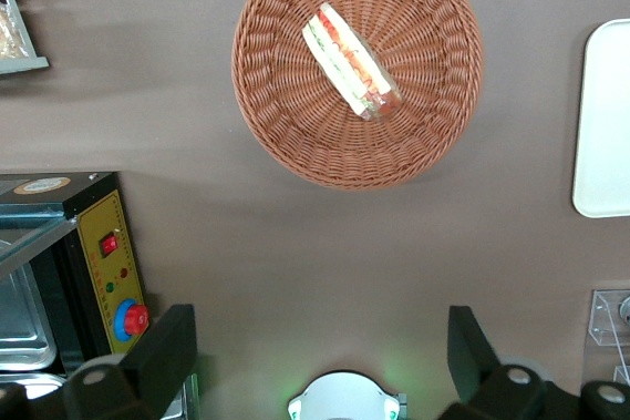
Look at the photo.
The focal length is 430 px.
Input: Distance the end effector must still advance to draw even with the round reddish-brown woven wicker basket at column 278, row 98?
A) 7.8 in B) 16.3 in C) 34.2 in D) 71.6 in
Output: B)
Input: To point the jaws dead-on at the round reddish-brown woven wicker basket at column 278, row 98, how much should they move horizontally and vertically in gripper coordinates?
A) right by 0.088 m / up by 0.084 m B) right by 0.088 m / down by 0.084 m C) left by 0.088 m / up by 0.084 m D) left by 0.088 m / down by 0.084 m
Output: C)
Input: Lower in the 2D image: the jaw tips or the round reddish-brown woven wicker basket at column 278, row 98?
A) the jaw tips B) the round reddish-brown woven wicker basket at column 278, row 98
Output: A)
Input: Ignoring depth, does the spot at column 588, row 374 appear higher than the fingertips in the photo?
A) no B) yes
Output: A)
